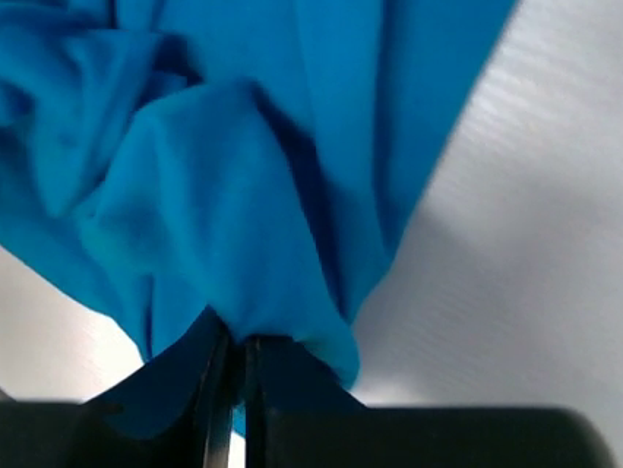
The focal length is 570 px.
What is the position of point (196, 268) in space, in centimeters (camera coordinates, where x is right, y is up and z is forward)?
(-2.5, -0.7, 12.2)

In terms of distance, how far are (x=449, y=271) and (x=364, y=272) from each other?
2.7 centimetres

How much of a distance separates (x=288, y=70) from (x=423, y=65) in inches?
1.51

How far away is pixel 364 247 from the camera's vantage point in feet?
0.561

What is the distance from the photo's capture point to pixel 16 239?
228mm

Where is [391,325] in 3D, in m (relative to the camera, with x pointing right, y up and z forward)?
(0.027, -0.032, 0.201)

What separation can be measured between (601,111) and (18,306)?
0.325 metres

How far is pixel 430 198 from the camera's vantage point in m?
0.173

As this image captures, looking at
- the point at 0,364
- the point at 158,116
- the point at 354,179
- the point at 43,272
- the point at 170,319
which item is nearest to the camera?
the point at 158,116

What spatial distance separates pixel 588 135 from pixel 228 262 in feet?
0.309

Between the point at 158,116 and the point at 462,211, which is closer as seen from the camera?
the point at 158,116

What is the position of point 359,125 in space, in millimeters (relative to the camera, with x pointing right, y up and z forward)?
(12, 29, 153)

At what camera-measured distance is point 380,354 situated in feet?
0.684

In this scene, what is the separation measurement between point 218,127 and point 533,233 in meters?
0.091

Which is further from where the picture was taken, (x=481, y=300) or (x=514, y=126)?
(x=481, y=300)

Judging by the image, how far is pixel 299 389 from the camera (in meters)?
0.082

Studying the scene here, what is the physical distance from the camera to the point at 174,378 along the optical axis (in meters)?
0.085

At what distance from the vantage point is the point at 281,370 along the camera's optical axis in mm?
89

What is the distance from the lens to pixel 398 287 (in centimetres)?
19.2

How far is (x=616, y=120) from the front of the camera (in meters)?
0.141

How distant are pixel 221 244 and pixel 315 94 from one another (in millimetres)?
54

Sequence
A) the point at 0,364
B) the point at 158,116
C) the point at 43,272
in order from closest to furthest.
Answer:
1. the point at 158,116
2. the point at 43,272
3. the point at 0,364
